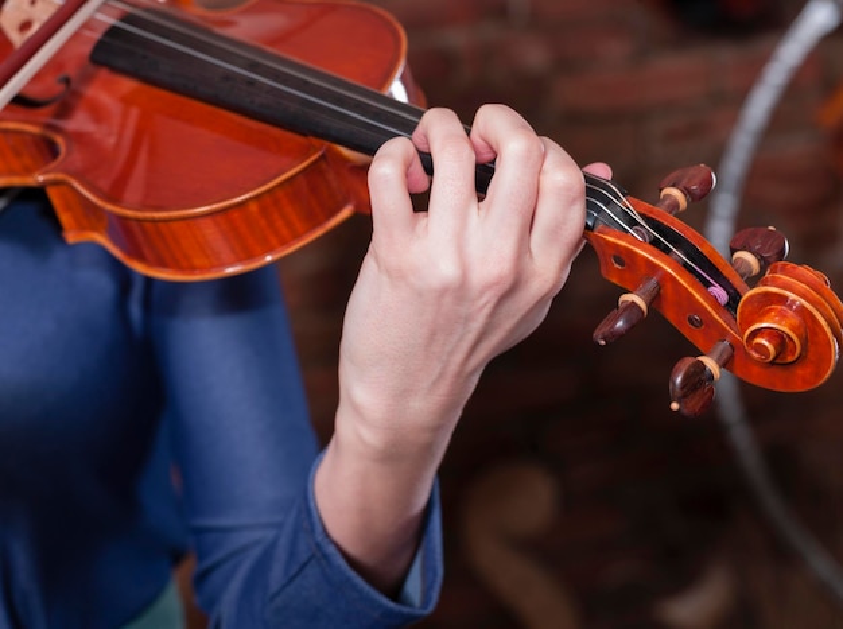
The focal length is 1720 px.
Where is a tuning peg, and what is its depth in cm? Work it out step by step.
Location: (698, 380)
Edges: (676, 410), (725, 341)
Span in pixels = √((725 - 676)² + (410 - 341)²) = 85 px
Physical span ≈ 3.6 cm
Depth = focal length × physical span / span in pixels = 1720 × 3.6 / 85 = 72.8 cm
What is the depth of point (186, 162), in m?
0.899
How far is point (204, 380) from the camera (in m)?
0.970
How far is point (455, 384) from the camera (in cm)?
81.5
